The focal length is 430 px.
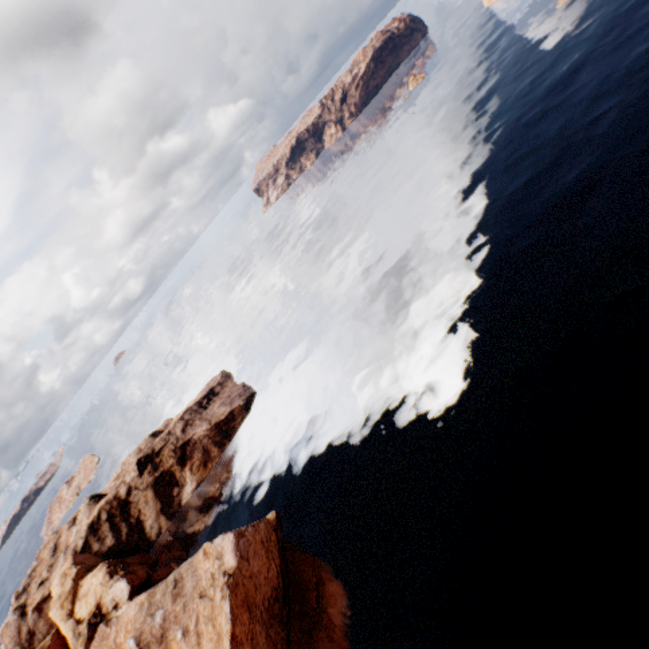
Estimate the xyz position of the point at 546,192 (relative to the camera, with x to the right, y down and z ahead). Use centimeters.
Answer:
(2466, -1485, 4904)

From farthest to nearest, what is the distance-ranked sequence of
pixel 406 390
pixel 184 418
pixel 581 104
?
pixel 184 418 > pixel 581 104 > pixel 406 390

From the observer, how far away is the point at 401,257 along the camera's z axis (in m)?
66.0

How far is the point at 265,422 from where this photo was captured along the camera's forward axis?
66.5 metres

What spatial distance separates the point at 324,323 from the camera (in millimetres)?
72407

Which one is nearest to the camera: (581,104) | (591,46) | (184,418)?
(581,104)

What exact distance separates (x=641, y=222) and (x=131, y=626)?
197ft

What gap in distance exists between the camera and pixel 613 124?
47.5 meters

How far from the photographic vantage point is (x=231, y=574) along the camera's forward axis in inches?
1470

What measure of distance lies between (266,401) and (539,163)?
51252 mm

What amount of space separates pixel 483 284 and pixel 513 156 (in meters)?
23.4

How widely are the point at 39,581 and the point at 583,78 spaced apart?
11384cm

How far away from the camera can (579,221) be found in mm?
42612

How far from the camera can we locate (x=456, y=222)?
60017 mm

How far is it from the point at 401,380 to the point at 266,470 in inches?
899

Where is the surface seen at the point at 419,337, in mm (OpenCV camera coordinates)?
(10791, 1404, 50270)

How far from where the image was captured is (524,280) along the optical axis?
43.3 meters

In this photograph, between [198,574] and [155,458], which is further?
[155,458]

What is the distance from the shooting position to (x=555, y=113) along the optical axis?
57809 mm

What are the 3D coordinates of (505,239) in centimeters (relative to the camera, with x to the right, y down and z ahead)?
(2027, -965, 4935)

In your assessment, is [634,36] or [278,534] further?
[634,36]

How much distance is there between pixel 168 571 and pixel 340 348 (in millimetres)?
39072

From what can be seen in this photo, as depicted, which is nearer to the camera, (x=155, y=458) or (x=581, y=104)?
(x=581, y=104)
